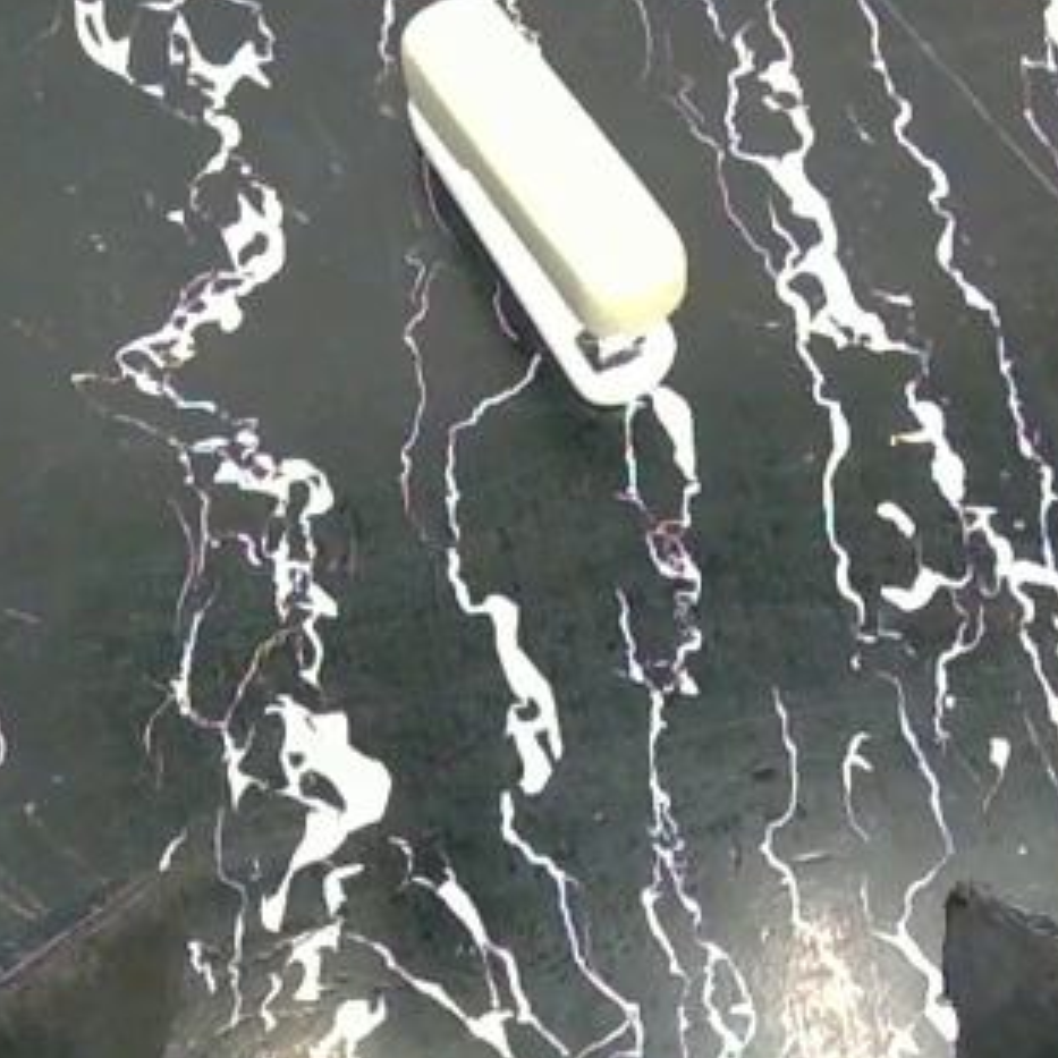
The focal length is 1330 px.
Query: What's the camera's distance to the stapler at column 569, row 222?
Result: 31.0cm
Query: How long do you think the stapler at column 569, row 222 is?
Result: 10.9cm
